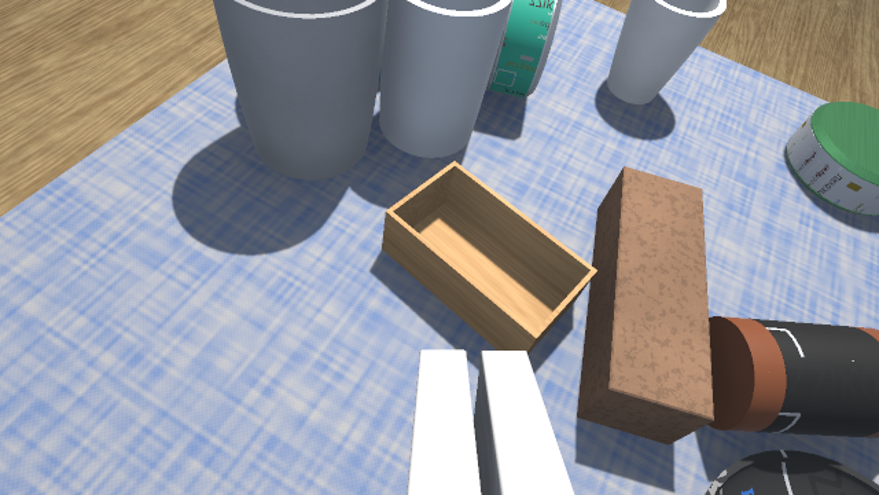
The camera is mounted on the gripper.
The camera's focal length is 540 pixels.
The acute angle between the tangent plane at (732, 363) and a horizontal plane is 90 degrees.
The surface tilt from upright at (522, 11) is 46 degrees.
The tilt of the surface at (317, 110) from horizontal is 86 degrees.
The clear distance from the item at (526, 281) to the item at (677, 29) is 17.0 cm.
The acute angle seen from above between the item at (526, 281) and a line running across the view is 42 degrees.
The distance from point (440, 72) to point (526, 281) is 12.4 cm.
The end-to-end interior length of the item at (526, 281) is 9.3 cm.
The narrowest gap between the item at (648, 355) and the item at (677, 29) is 10.9 cm.
